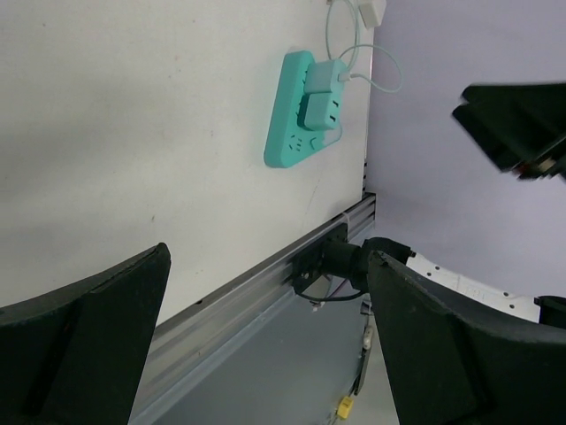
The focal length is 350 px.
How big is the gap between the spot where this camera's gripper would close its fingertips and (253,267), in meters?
0.32

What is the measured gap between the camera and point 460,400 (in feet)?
0.23

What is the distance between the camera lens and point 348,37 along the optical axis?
0.59 meters

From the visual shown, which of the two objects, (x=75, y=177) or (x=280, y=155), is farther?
(x=280, y=155)

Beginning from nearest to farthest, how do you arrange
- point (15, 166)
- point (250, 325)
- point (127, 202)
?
point (15, 166) → point (127, 202) → point (250, 325)

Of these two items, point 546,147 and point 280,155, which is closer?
point 546,147

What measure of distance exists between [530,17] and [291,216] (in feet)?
1.83

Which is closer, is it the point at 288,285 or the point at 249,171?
the point at 249,171

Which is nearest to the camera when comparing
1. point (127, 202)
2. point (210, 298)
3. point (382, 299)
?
point (382, 299)

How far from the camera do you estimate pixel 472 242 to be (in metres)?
0.76

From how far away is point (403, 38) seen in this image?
0.72 meters

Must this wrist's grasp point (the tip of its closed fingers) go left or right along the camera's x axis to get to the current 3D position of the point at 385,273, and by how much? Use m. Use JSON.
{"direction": "right", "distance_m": 0.043}

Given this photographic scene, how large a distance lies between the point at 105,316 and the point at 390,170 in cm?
79.3

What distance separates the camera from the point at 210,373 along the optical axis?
421mm

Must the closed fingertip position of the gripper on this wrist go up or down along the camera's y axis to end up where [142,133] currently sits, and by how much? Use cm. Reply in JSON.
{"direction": "up", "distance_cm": 8.7}

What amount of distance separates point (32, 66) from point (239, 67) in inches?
8.12

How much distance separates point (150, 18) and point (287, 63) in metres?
0.20

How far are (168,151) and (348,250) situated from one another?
36.9cm

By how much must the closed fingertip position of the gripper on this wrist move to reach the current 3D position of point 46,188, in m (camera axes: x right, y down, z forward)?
(-0.157, -0.036, 0.088)

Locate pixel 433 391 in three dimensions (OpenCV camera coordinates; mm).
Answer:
(37, 43, 84)

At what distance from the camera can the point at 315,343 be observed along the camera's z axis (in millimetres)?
693

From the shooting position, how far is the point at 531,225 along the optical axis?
69.4cm

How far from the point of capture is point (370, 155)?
83.2cm

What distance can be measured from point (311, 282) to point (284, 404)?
0.23 meters

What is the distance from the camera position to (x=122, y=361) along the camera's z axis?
0.11 metres

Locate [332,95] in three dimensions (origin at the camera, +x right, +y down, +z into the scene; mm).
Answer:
(61, -143, 413)

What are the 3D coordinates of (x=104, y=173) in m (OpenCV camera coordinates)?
(-0.139, -0.032, 0.271)
